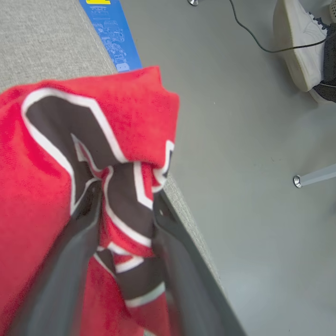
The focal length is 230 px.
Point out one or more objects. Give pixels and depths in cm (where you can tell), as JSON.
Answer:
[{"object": "blue strip", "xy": [112, 32]}, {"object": "pale grey floor", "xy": [252, 154], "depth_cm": 80.9}]

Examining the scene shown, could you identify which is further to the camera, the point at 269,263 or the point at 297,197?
the point at 297,197

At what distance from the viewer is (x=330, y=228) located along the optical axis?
0.898 meters

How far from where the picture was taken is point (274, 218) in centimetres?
77.3

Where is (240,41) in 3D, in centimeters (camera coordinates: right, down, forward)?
(26.3, -46.8, 91.1)

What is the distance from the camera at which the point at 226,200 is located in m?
0.693

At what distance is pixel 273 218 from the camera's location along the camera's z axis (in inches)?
30.34

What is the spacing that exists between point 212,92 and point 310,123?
0.444 meters

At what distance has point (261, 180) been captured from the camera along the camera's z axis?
797mm

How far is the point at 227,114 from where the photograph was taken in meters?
0.804

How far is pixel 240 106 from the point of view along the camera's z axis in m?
0.848

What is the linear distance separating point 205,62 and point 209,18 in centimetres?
19.7

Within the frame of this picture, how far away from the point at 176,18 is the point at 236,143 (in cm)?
45.9

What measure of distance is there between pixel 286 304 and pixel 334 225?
0.357 metres

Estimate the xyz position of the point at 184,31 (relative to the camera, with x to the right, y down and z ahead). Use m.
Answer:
(0.054, -0.456, 0.786)

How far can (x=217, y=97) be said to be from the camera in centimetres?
79.4
